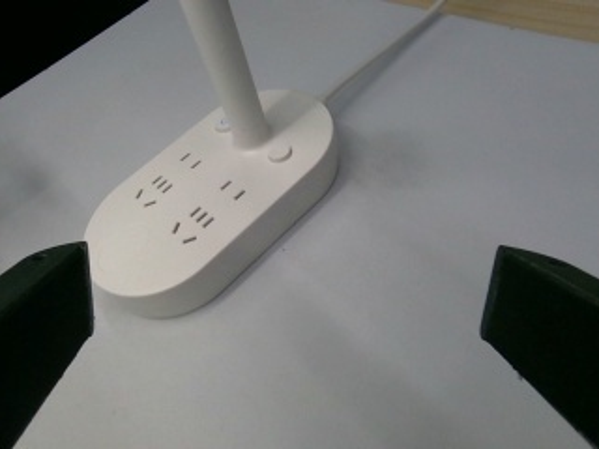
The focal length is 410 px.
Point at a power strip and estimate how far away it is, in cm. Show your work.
Location: (186, 223)
Edges: (107, 293), (322, 104)
Apparent size = √((322 - 107)² + (293 - 104)²) = 286 px
Real size ≈ 17.4 cm
Distance from the camera = focal length · real size / apparent size = 410 · 17.4 / 286 = 24.9 cm
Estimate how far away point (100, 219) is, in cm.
25.8
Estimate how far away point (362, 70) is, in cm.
30.8
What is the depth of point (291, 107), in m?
0.27
